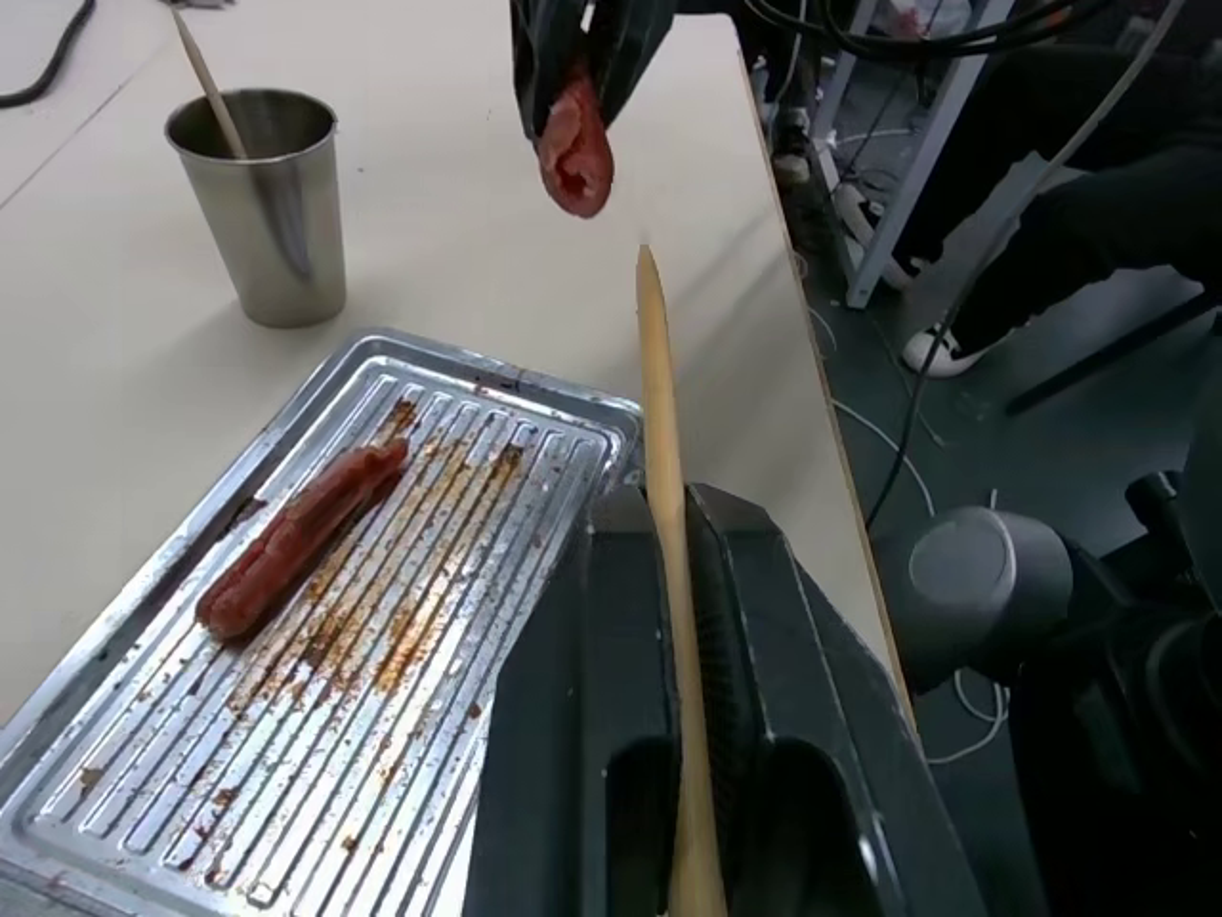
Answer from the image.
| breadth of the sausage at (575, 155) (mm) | 17 |
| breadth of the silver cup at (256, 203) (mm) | 52 |
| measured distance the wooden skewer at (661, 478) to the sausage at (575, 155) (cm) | 11 |
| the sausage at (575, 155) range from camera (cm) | 17 |
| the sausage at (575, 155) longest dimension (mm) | 27 |
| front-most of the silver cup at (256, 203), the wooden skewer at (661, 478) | wooden skewer |
